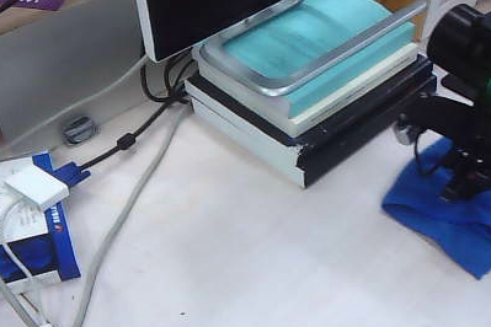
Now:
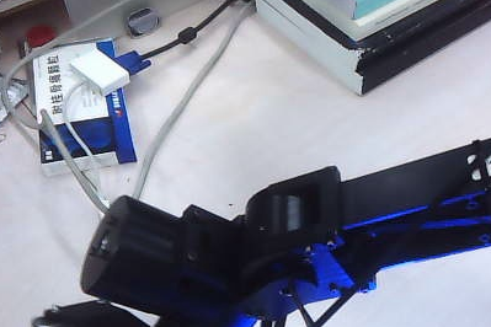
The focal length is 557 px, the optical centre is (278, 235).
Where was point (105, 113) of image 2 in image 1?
[44, 230]
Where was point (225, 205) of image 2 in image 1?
[177, 315]
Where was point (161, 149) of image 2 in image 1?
[106, 261]
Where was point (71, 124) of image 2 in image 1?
[9, 245]
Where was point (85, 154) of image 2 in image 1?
[24, 276]
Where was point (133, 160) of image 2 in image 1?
[77, 276]
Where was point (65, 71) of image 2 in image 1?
[0, 189]
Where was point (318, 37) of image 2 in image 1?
[256, 135]
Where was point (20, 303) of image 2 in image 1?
out of view
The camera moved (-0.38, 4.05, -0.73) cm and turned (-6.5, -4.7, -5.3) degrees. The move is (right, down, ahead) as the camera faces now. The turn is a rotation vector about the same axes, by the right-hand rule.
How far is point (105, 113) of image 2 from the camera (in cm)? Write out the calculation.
In image 1: (44, 230)
Lens distortion: small
With the camera's turn undone = (44, 230) rotated by (6.5, 4.7, 5.3) degrees = (98, 148)
Parallax in y = 148 - 113 = 35 px
Pixels from centre = 148 - 235 = -87 px
Depth = (focal length × move down - pixels from centre × move ahead) / parallax = (557 × 4.05 - (-87) × (-0.73)) / 35 = (2255.85 - 63.51) / 35 = 2192.34 / 35 = 62.6 cm
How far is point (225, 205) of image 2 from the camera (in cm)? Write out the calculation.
In image 1: (177, 315)
Lens distortion: small
With the camera's turn undone = (177, 315) rotated by (6.5, 4.7, 5.3) degrees = (220, 243)
Parallax in y = 243 - 205 = 38 px
Pixels from centre = 243 - 235 = 8 px
Depth = (focal length × move down - pixels from centre × move ahead) / parallax = (557 × 4.05 - 8 × (-0.73)) / 38 = (2255.85 - (-5.84)) / 38 = 2261.69 / 38 = 59.5 cm
